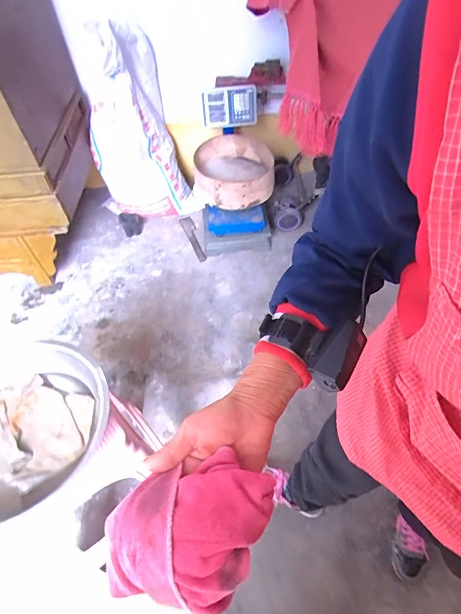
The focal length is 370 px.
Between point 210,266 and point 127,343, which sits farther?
point 210,266

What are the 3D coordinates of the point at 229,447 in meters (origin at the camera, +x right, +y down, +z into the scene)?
(-0.001, 0.128, 0.332)

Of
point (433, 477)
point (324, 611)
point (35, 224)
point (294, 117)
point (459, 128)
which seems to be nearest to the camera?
point (459, 128)

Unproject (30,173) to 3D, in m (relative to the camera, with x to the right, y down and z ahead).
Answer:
(-0.674, -0.451, 1.235)

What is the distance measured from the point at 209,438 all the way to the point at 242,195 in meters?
1.219

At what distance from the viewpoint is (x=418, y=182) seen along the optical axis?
8.20 inches

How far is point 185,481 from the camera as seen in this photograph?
0.309 m

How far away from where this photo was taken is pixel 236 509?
11.35 inches

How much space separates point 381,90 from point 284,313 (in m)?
0.222

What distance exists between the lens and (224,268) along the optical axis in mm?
1644

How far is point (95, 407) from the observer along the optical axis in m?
0.767

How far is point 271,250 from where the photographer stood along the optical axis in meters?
1.665

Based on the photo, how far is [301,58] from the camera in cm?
109.5

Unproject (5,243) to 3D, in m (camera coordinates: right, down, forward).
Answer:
(-0.893, -0.250, 1.453)

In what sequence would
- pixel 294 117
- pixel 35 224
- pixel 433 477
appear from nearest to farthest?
pixel 433 477, pixel 294 117, pixel 35 224

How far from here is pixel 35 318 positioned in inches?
60.30

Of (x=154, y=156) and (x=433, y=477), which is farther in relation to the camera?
(x=154, y=156)

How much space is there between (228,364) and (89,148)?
115.5 centimetres

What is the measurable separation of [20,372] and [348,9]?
1.719 meters

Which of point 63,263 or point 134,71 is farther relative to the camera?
point 63,263

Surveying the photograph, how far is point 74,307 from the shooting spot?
1.553 meters

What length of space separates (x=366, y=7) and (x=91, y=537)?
5.764 ft

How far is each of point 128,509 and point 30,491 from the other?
499mm
